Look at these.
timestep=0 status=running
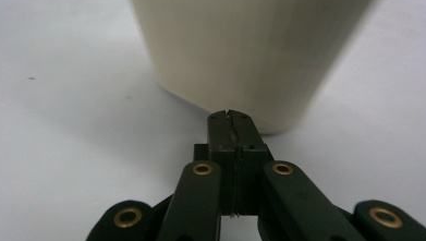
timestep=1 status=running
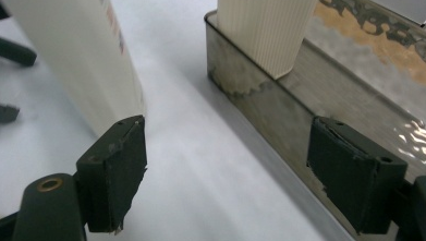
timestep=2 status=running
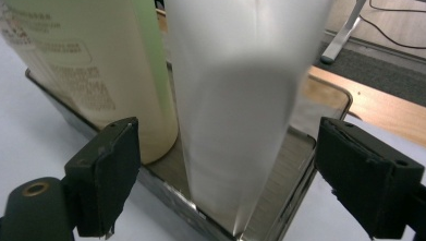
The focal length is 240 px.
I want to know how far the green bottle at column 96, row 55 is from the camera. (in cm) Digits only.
13.1
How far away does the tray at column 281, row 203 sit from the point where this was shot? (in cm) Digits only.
22.0
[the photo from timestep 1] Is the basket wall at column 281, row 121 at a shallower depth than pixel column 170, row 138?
yes
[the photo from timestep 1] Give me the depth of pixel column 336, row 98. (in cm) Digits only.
26.3
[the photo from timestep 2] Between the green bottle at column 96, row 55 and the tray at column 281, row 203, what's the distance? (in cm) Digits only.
19.3
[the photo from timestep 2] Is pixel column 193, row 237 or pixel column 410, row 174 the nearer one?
pixel column 410, row 174
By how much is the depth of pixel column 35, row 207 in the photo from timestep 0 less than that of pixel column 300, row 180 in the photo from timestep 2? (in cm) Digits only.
10.4
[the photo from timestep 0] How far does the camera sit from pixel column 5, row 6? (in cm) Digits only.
19.3
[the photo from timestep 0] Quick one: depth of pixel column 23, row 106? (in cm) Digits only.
14.5
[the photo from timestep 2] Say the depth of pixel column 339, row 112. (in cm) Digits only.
20.8
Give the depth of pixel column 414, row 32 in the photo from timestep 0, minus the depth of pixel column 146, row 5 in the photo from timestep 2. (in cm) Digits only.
3.2
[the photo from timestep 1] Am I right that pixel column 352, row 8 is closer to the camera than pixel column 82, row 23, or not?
no
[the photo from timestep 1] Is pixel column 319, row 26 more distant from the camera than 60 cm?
no
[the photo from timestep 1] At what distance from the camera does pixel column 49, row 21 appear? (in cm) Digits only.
12.4
